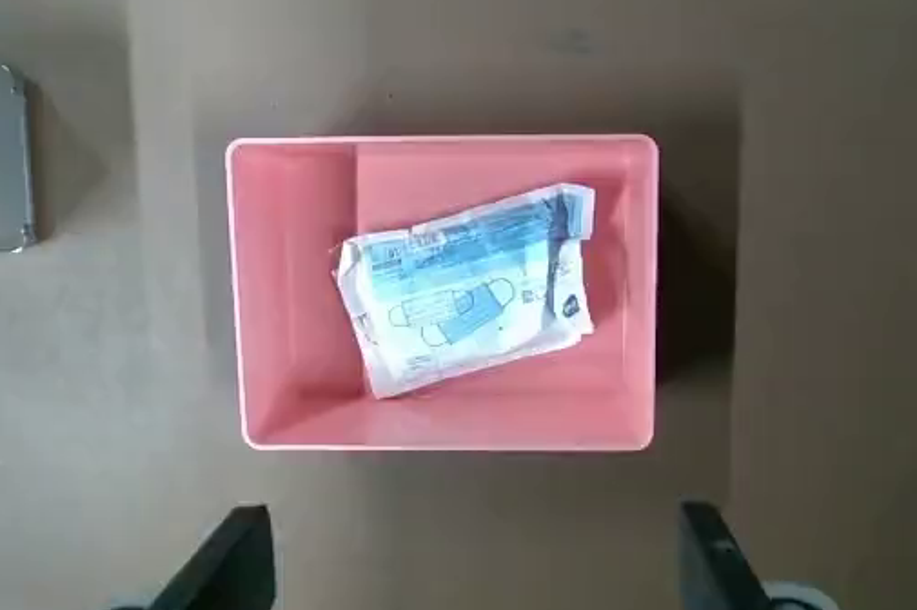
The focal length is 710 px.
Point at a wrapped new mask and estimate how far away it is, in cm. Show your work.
Position in the image: (465, 293)
Edge pixels: (352, 323), (582, 257)
Size in pixels = √((582 − 352)² + (323 − 257)²) = 239 px
Real size ≈ 21.0 cm
Depth = focal length × real size / size in pixels = 710 × 21.0 / 239 = 62.4 cm
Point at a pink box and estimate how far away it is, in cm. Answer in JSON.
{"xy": [280, 405], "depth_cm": 60.4}
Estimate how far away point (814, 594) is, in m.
0.659
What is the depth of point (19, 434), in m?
0.660
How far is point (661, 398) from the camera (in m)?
0.640
